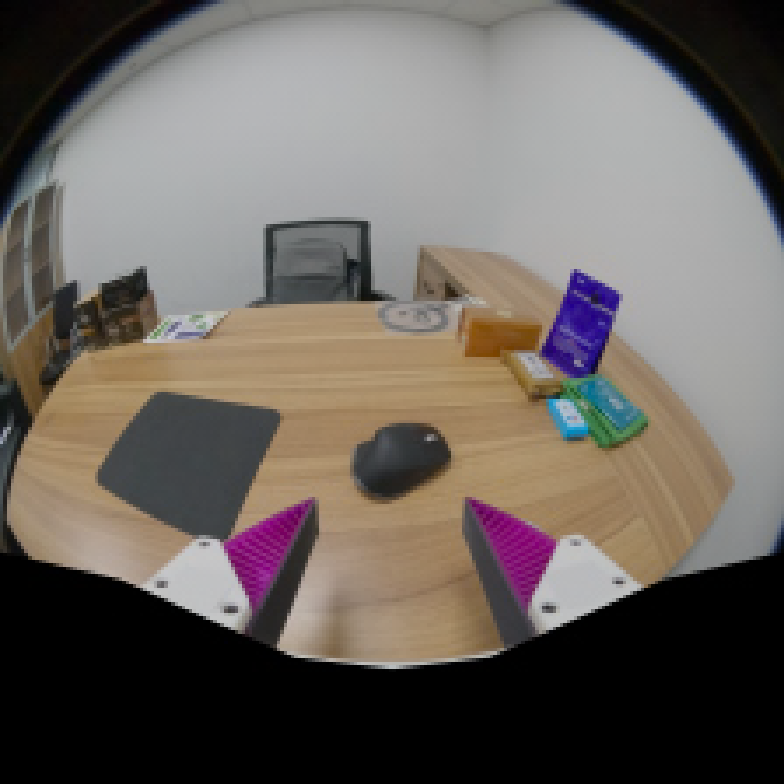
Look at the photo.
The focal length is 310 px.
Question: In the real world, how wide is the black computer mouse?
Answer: 6.3 centimeters

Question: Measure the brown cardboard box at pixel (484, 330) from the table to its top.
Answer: 7.8 centimeters

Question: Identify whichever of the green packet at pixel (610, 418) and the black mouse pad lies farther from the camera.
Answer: The green packet

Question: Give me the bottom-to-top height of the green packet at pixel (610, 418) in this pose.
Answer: 3.8 centimeters

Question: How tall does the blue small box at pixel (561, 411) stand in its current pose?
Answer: 2.4 centimeters

